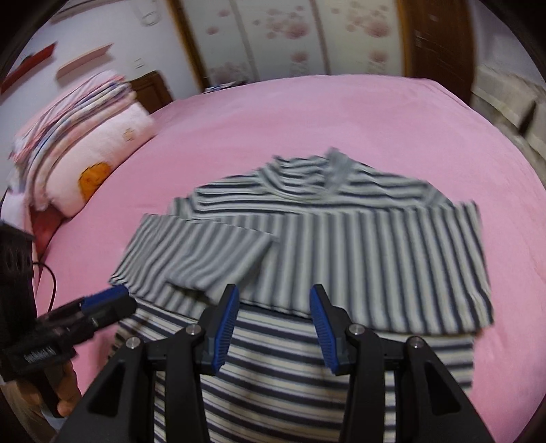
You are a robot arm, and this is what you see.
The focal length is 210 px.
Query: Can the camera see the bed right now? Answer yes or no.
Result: yes
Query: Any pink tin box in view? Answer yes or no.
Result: no
